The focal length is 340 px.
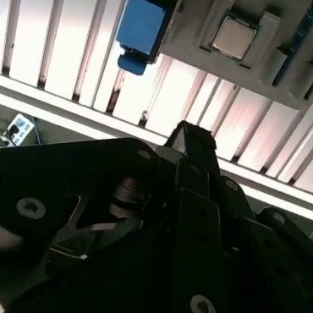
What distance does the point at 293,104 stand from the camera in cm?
35.8

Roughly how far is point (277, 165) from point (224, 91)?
0.385 feet

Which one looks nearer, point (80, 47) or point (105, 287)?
point (105, 287)

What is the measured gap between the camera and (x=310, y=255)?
103 millimetres

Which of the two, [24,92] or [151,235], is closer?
[151,235]

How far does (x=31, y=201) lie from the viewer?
2.99 inches

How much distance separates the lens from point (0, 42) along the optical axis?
1.187 ft

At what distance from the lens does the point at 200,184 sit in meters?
0.115

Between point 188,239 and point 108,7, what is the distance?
1.009 feet

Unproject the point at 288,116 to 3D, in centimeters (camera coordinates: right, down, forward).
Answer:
(14.8, -4.5, 37.3)

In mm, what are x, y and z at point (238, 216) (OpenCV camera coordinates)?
(27, 19, 108)

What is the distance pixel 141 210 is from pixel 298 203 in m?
0.375

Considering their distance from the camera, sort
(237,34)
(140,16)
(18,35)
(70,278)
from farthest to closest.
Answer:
(18,35), (237,34), (140,16), (70,278)

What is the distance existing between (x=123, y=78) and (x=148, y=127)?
6.1 centimetres

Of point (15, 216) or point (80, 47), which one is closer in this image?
point (15, 216)

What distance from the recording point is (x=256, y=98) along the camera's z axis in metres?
0.367

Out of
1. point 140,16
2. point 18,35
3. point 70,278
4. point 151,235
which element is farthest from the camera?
point 18,35

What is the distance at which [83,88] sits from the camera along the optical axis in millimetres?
378

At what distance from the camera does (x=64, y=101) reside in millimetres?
388

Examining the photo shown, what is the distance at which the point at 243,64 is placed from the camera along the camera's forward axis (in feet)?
1.090

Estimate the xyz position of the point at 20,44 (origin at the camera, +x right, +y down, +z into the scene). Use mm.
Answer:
(-143, -118, 360)

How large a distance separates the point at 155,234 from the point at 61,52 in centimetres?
31.9

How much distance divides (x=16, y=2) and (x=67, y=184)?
0.323 m
